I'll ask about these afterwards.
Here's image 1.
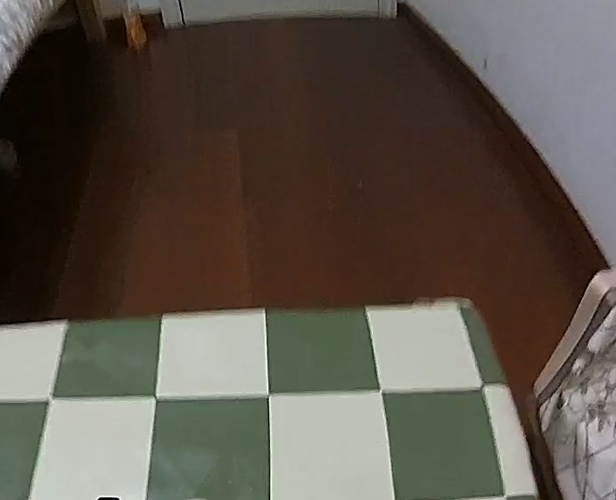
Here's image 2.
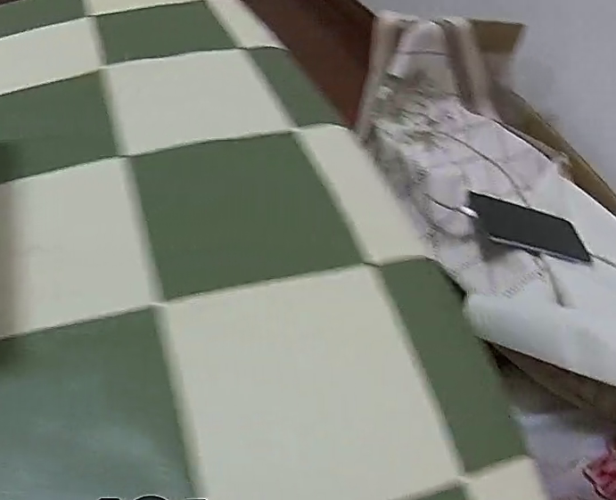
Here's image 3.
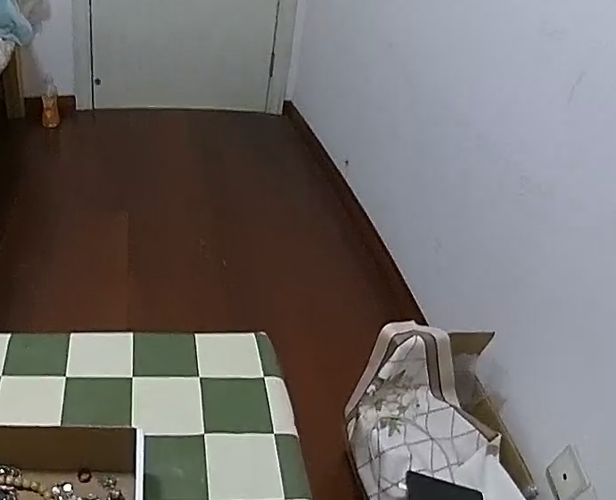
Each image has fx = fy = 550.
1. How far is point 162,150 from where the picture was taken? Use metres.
2.02
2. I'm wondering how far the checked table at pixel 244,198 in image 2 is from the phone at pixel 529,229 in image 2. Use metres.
0.46
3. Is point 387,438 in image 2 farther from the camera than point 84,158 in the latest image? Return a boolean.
false
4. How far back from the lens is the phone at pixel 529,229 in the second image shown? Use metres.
0.58
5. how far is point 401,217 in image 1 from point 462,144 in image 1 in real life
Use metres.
0.38
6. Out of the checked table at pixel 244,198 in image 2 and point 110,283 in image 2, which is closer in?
point 110,283 in image 2
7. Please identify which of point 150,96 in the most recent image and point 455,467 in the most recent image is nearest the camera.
point 455,467 in the most recent image
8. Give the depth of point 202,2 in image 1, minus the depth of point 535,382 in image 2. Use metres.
1.43
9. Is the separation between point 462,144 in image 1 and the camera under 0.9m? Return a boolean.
false
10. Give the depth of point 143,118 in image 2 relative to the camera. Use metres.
0.23
